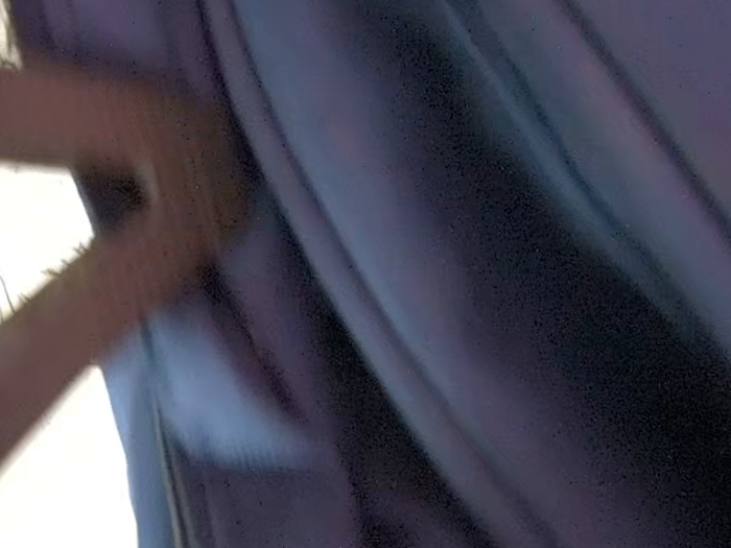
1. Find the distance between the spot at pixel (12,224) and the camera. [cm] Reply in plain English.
Measured from the camera, the spot at pixel (12,224) is 16.8 cm away.
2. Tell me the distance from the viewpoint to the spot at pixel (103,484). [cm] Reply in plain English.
The camera is separated from the spot at pixel (103,484) by 18.2 cm.
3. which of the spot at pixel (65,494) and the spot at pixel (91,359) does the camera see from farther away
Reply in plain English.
For the spot at pixel (65,494) versus the spot at pixel (91,359), the deeper object is the spot at pixel (65,494).
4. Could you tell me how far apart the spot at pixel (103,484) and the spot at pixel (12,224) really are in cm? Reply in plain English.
The 3D distance between the spot at pixel (103,484) and the spot at pixel (12,224) comes to 7.1 cm.
